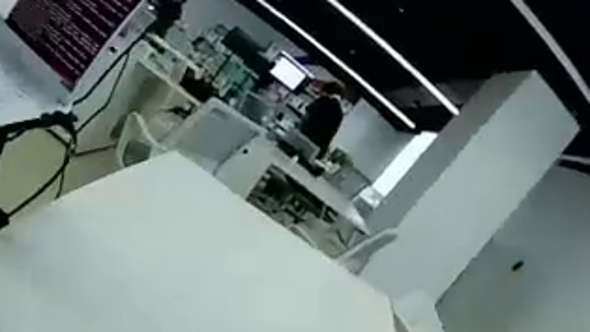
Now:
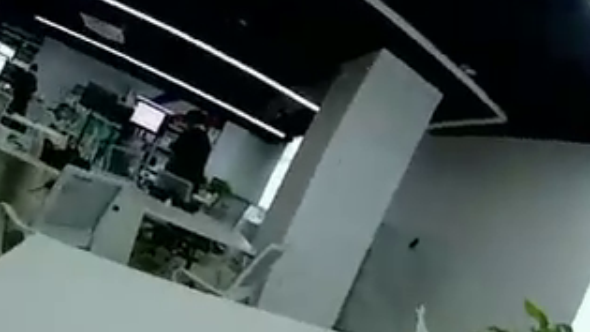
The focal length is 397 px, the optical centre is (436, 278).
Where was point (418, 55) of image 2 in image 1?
[565, 85]
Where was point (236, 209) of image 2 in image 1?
[354, 183]
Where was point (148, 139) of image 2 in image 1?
[282, 94]
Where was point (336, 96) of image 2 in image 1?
[480, 103]
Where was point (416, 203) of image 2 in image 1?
[529, 227]
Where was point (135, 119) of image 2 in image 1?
[275, 72]
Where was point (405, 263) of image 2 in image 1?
[505, 282]
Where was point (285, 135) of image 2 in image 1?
[415, 127]
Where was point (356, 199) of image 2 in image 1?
[475, 208]
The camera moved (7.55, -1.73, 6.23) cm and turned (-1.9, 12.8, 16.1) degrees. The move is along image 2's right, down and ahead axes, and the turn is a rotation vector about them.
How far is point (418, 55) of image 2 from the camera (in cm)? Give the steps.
Match in image 1: (565, 85)
Lens distortion: too large to triangulate
Estimated depth ≈ 324.6 cm
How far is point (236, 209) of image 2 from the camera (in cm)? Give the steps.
Match in image 1: (354, 183)
Lens distortion: too large to triangulate
Estimated depth ≈ 352.7 cm
